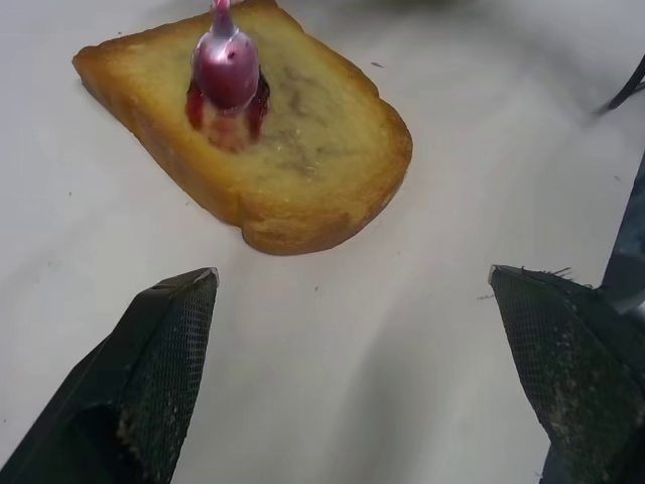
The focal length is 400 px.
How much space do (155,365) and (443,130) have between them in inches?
7.84

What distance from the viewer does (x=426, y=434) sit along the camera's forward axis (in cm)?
13.6

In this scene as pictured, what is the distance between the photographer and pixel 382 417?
0.446ft

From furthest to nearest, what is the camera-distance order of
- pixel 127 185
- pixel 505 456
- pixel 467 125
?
pixel 467 125 → pixel 127 185 → pixel 505 456

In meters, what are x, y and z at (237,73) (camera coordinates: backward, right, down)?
(-0.157, -0.034, -0.068)

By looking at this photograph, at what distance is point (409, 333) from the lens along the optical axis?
0.504ft

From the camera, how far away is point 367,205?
0.163 meters

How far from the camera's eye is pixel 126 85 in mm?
165

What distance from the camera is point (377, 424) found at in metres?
0.135

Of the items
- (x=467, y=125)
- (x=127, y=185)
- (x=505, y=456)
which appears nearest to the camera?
(x=505, y=456)

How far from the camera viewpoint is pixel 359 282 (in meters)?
0.161

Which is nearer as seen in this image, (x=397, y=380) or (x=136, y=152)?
(x=397, y=380)

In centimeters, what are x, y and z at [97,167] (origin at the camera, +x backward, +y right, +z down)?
(-16.4, -9.3, -3.2)

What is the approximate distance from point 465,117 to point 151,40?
0.556 ft

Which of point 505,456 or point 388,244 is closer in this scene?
point 505,456

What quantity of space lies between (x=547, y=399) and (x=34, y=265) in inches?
6.25

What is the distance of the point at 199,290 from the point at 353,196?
0.294 feet

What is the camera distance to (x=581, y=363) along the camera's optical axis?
68 mm

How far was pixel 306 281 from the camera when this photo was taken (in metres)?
0.157

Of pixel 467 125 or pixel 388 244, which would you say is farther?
pixel 467 125

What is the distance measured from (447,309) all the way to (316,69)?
13.0 centimetres

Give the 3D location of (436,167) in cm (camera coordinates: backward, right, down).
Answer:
(-20.4, 5.8, -3.9)

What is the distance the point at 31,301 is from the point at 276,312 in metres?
0.082
